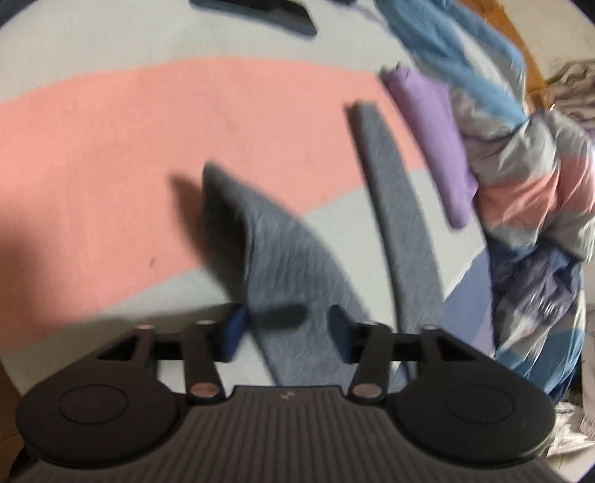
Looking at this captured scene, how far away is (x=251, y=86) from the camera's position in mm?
194

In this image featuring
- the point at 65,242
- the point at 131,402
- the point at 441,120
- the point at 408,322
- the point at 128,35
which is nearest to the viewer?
the point at 131,402

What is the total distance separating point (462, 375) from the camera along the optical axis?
0.058 metres

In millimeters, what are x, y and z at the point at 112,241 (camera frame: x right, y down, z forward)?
(-90, 0, 121)

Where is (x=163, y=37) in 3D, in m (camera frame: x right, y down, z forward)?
(-0.096, -0.159, 0.153)

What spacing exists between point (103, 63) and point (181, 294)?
0.164 meters

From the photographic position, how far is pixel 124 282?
122 mm

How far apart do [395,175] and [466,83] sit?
45.6 centimetres

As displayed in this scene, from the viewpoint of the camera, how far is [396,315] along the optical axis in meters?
0.239

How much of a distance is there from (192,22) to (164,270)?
0.682 ft

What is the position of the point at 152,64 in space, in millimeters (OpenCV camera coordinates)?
(-95, -125, 146)

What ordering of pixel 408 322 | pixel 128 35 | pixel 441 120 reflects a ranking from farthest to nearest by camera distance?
pixel 441 120
pixel 408 322
pixel 128 35

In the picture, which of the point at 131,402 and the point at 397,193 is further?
the point at 397,193

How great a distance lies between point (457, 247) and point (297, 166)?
271mm

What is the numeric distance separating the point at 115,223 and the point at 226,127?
0.323 ft

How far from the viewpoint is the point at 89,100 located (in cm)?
11.7

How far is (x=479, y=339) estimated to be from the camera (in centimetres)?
34.6

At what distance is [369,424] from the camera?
0.155 ft

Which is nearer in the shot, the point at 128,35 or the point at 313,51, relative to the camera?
the point at 128,35

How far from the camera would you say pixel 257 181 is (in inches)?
7.19

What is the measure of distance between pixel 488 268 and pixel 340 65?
0.430 m

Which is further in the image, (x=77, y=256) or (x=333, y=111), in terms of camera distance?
(x=333, y=111)

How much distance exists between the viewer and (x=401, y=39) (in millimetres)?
484
